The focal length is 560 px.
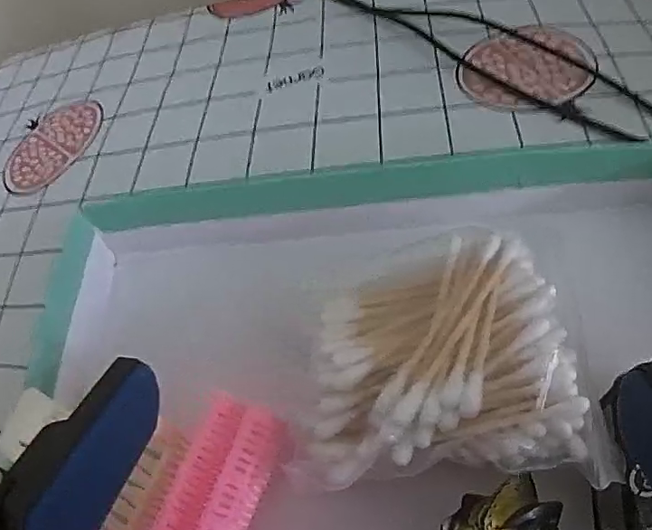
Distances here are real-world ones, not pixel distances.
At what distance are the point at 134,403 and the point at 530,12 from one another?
0.884 feet

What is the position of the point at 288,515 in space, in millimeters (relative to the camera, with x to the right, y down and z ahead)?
(-13, 75, 154)

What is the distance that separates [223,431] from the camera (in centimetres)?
15.0

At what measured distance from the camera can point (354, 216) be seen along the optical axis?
196 millimetres

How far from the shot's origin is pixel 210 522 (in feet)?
0.453

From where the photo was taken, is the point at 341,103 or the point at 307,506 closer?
the point at 307,506

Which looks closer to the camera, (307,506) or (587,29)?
(307,506)

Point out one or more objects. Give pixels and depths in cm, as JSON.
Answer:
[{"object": "tray", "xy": [374, 183], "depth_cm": 18.7}]

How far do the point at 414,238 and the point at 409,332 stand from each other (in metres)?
0.059

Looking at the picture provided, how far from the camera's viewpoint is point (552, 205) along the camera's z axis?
0.185 m

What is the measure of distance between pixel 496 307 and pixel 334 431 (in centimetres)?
5.3

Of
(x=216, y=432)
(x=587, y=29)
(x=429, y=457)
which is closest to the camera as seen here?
(x=429, y=457)

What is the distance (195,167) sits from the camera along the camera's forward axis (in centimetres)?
24.7

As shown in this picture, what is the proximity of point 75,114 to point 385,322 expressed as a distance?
24.2 centimetres

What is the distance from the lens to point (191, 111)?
27.0cm

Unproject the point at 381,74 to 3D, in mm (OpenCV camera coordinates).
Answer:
(26, -91, 254)

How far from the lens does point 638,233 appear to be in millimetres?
175

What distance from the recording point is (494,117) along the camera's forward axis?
225 millimetres
